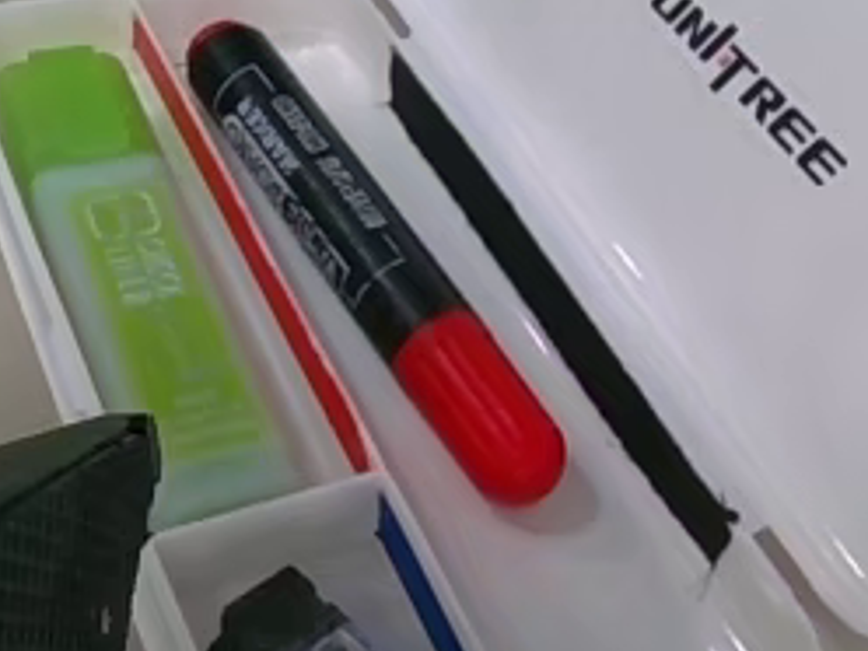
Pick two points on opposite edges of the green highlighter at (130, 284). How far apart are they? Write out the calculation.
True size ≈ 2.3 cm
Edge pixels: (68, 310), (195, 258)
Size in pixels = √((195 - 68)² + (310 - 258)²) = 137 px
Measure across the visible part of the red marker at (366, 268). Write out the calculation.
True size ≈ 1.7 cm
Edge pixels: (333, 292), (412, 235)
Size in pixels = √((412 - 333)² + (292 - 235)²) = 97 px
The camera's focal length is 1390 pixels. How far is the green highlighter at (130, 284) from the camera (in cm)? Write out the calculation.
Depth = focal length · true size / size in pixels = 1390 · 2.3 / 137 = 23.3 cm
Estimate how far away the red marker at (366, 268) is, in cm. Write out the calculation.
Depth = focal length · true size / size in pixels = 1390 · 1.7 / 97 = 24.4 cm
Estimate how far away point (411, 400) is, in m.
0.237
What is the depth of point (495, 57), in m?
0.279
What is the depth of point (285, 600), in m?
0.199
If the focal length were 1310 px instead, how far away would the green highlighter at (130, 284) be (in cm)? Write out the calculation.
Depth = focal length · true size / size in pixels = 1310 · 2.3 / 137 = 22.0 cm
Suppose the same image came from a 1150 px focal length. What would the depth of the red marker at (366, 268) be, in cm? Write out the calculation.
Depth = focal length · true size / size in pixels = 1150 · 1.7 / 97 = 20.2 cm
